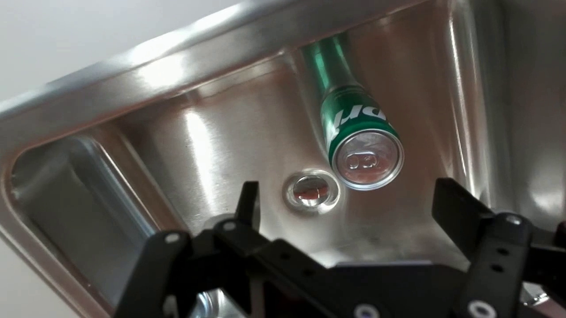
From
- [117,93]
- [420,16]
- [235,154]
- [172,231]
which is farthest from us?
[235,154]

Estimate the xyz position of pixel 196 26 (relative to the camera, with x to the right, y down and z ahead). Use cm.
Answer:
(-5.5, -8.3, 20.1)

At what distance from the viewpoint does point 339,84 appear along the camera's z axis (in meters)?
0.317

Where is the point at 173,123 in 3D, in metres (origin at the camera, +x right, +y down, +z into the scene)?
(-0.118, -0.039, 0.342)

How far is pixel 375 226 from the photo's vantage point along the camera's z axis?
1.296ft

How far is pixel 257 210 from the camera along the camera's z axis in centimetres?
14.4

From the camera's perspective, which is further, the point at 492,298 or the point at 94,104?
the point at 94,104

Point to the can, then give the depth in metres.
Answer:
(353, 117), 0.265 metres

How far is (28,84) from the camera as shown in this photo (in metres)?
0.329

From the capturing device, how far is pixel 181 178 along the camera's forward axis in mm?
371

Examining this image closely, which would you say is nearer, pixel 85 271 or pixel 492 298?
pixel 492 298

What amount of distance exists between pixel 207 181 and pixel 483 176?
300 millimetres

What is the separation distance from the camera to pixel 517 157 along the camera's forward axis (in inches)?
12.00

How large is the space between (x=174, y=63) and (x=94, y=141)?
0.519ft

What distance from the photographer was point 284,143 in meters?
0.348

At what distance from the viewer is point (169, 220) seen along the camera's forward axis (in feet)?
1.215

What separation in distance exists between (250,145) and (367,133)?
14.3cm

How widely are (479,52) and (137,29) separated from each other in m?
0.308
